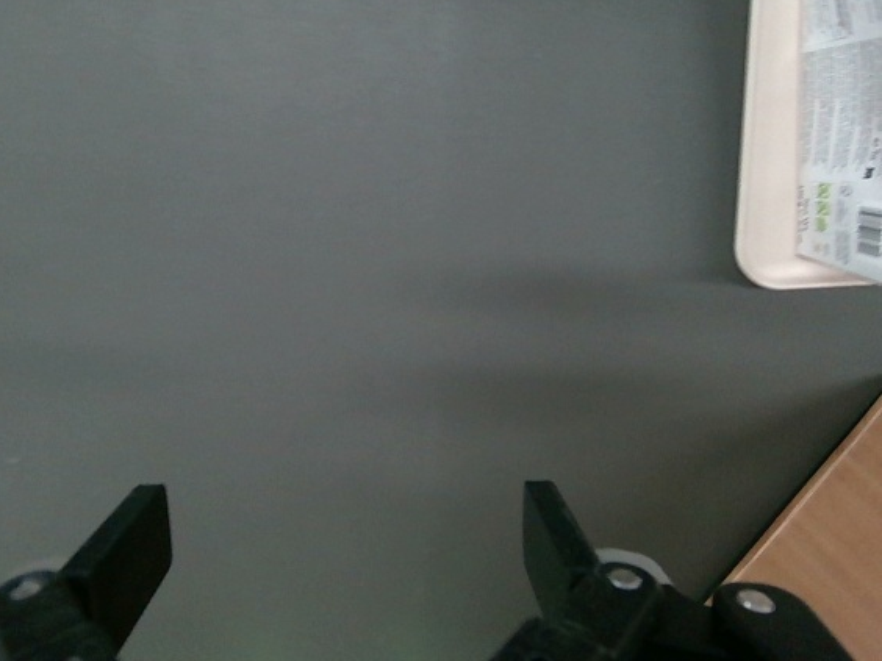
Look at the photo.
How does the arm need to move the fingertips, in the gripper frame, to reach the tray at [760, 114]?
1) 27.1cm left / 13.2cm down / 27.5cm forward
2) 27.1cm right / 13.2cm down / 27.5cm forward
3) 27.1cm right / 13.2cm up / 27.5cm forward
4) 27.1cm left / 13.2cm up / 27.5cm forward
3
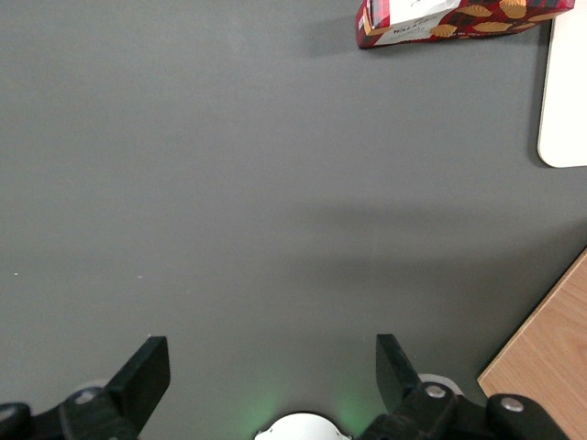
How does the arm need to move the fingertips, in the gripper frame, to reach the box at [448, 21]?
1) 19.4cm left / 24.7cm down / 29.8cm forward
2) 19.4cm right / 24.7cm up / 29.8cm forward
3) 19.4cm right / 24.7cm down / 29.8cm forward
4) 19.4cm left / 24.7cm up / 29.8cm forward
2
